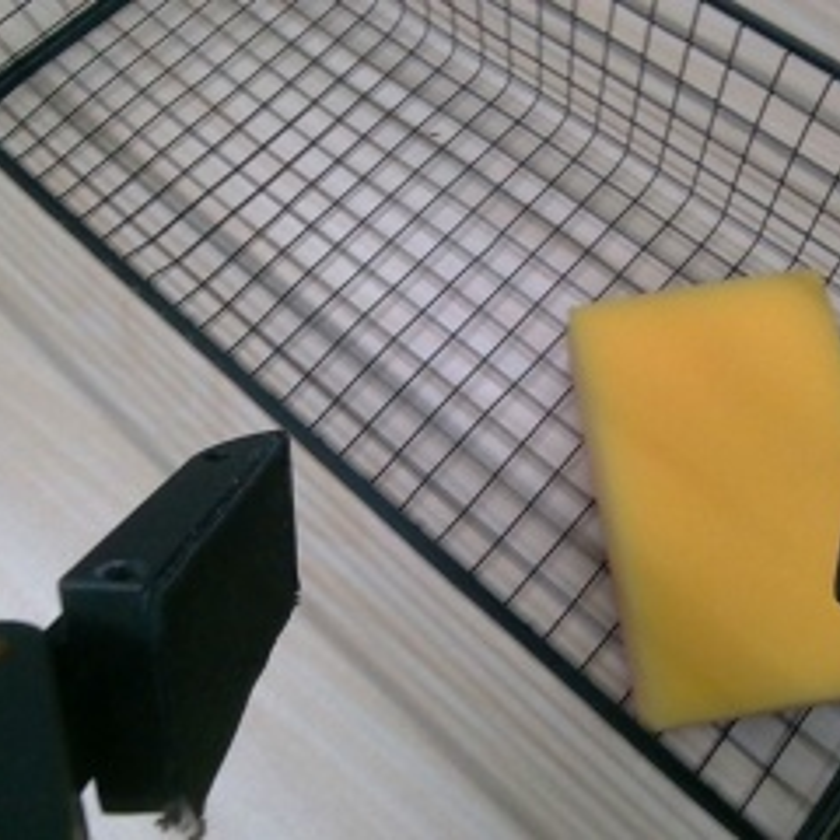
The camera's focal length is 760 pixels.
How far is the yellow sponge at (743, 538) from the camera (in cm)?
18.7
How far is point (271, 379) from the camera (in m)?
0.24
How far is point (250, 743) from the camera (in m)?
0.20
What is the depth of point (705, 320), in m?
0.20
